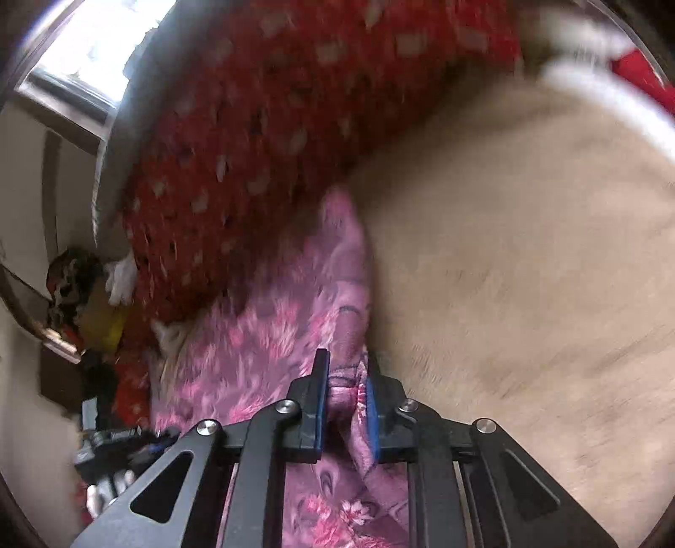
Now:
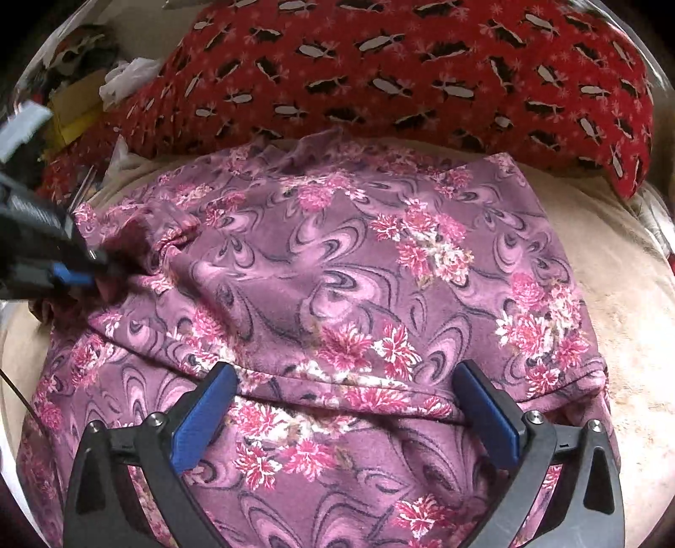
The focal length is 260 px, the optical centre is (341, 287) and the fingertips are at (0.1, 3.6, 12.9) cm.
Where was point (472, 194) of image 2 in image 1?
[311, 264]
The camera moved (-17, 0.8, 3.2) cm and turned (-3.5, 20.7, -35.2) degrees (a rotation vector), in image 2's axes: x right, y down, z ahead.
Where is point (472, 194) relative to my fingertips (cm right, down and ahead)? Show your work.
In image 1: (311, 264)
Lens distortion: too large to triangulate
Depth: about 15.6 cm
Right of the camera: about 9.1 cm
Down from the camera: about -6.4 cm
Offset = (right, down, depth) - fingertips = (9.1, -6.4, 15.6) - (0.1, 3.6, 12.9) = (9.0, -10.0, 2.7) cm
Between the fingers? no
